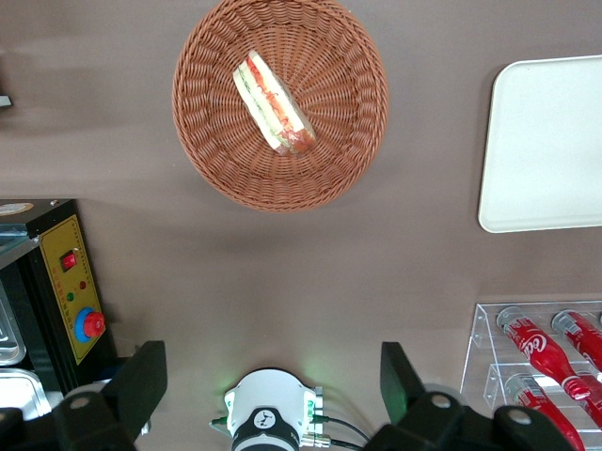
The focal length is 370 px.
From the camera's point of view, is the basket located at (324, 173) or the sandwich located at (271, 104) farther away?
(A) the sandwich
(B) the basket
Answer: (B)
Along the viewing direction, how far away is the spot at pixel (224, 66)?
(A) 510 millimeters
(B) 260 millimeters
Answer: (A)
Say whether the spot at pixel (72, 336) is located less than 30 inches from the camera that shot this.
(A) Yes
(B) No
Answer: (A)
